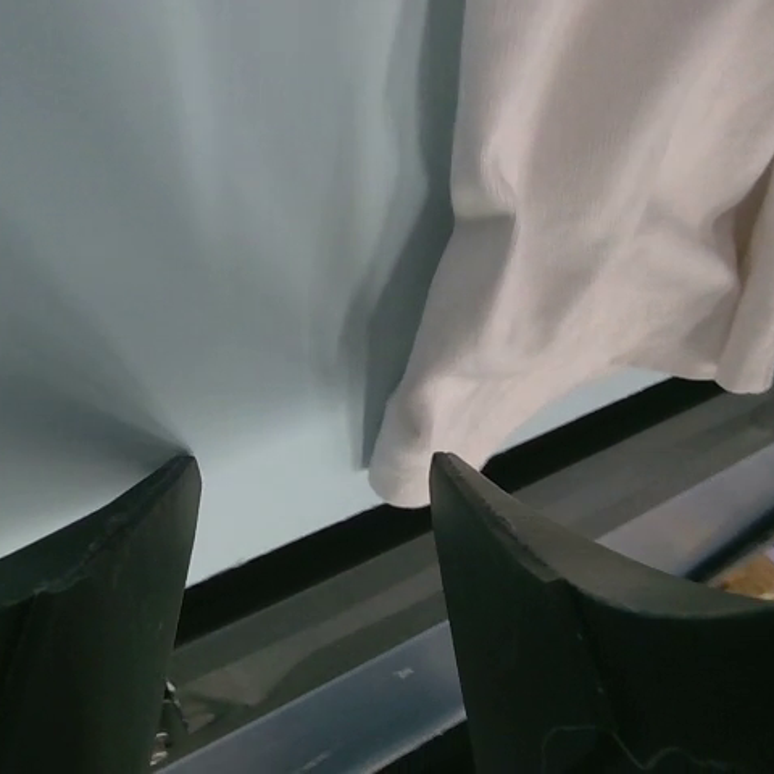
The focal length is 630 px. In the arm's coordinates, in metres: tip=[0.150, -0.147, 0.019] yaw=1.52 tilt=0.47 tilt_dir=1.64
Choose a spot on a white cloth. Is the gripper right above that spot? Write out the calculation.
White cloth: at (639, 176)
Where the gripper would land: (286, 426)
Offset right in the image ≈ 0.072 m
Offset up in the image ≈ 0.058 m
Image right, in the arm's axes = (cos(yaw), sin(yaw)) = (cos(1.52), sin(1.52)) = (0.051, 0.999)
Image up, in the arm's axes = (-sin(yaw), cos(yaw)) = (-0.999, 0.051)
Move = offset right · image right + offset up · image up = 0.072 · (0.051, 0.999) + 0.058 · (-0.999, 0.051) = (-0.054, 0.075) m
New position = tip + move = (0.150, -0.147) + (-0.054, 0.075) = (0.096, -0.072) m
Length of the move = √((-0.054)² + 0.075²) = 0.092 m
Lined up (within 0.02 m)? 0.092 ≥ 0.02, so no
